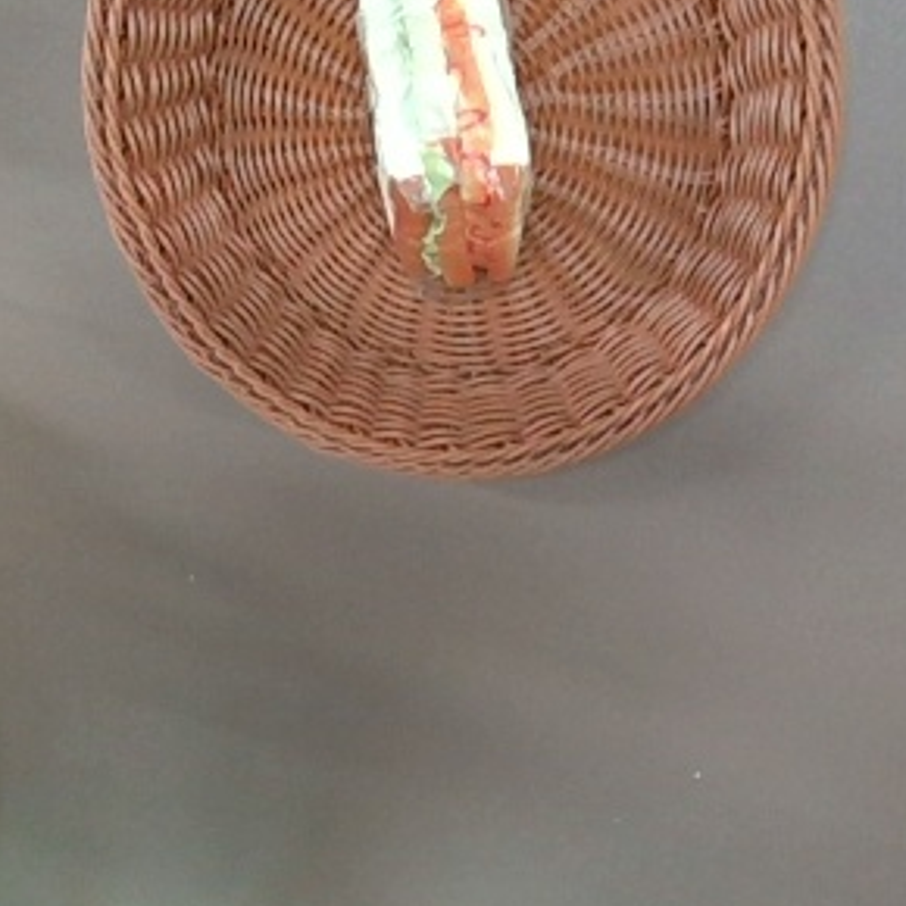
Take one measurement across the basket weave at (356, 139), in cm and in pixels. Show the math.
Actual span ≈ 29.0 cm
Endpoints: (89, 139), (835, 139)
Span in pixels = 835 − 89 = 746 px
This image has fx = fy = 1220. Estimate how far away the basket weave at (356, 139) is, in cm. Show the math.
Depth = focal length × actual span ÷ span in pixels = 1220 × 29.0 ÷ 746 = 47.4 cm
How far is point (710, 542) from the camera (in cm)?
57.5
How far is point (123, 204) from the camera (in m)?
0.485
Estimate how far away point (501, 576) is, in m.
0.592
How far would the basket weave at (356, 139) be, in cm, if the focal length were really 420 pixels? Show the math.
Depth = focal length × actual span ÷ span in pixels = 420 × 29.0 ÷ 746 = 16.3 cm
